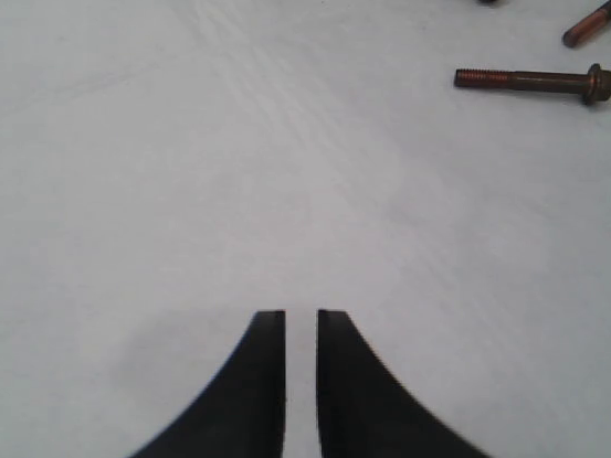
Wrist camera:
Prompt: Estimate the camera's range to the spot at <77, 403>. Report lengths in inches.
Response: 7.4in, roughly.

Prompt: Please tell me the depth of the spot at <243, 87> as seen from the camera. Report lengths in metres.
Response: 0.277m.

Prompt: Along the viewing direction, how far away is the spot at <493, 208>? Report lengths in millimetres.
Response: 235mm from the camera.

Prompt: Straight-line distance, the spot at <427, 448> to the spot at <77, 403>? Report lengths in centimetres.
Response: That's roughly 15.4cm.

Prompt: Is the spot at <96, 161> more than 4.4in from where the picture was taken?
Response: Yes.

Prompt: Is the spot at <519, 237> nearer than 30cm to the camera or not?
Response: Yes.

